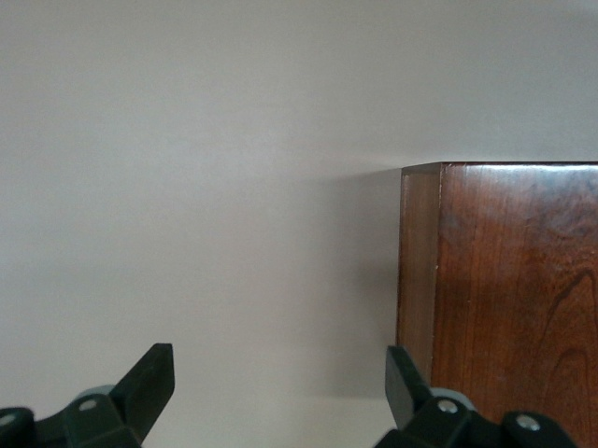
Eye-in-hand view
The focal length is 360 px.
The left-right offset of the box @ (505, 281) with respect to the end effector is two hundred thirty millimetres to the right.
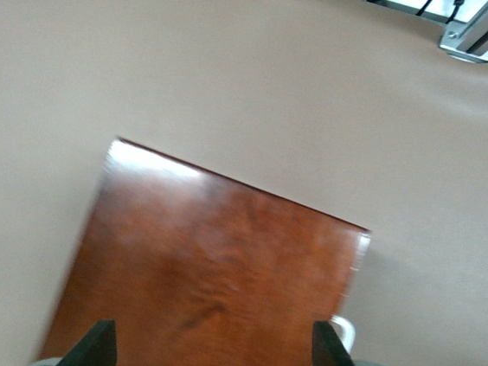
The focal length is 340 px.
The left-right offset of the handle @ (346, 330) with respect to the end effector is one hundred thirty-two millimetres to the right.
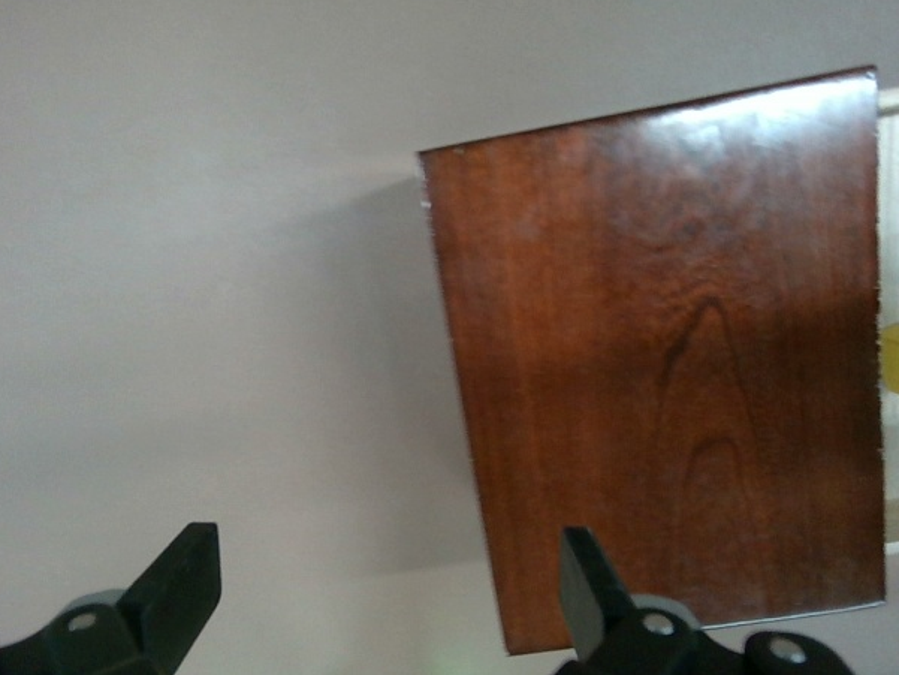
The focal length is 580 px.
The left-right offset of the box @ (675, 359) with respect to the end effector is one hundred sixty-three millimetres to the right.
